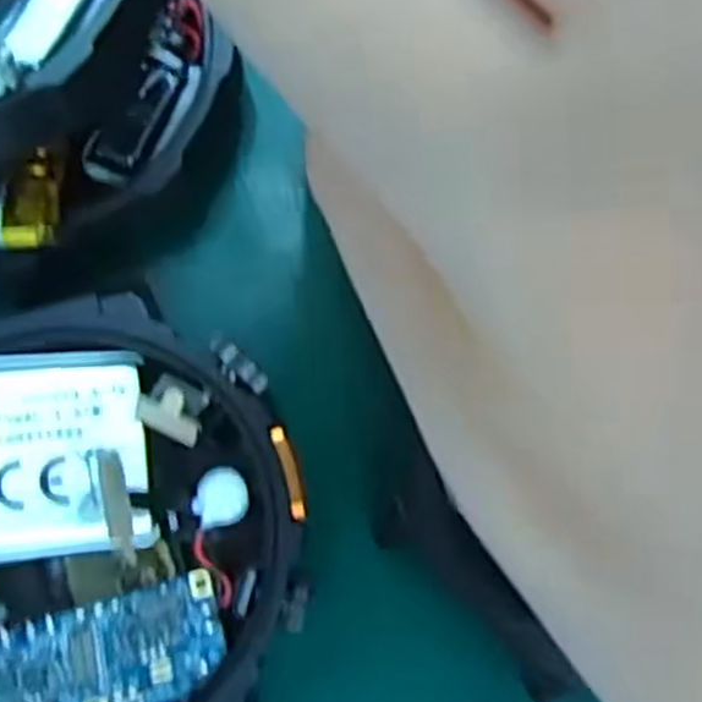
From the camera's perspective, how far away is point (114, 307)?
99 millimetres

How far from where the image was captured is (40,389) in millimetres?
96

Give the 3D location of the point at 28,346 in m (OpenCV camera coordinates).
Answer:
(-0.035, 0.000, 0.098)

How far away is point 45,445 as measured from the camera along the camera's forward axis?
0.094 meters

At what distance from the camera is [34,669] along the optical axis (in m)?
0.089

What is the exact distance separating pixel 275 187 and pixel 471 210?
26 mm

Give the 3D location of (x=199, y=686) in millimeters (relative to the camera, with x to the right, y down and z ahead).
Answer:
(-15, 34, 86)

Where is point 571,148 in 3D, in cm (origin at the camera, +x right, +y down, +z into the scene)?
(2.9, -2.6, 11.5)

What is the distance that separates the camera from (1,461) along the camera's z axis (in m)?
0.092

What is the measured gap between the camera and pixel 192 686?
8.6 centimetres

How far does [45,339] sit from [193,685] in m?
0.041

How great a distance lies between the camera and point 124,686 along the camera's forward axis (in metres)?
0.087

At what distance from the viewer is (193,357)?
3.86 inches

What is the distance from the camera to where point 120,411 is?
0.317ft

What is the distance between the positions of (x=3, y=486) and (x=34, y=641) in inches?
0.65
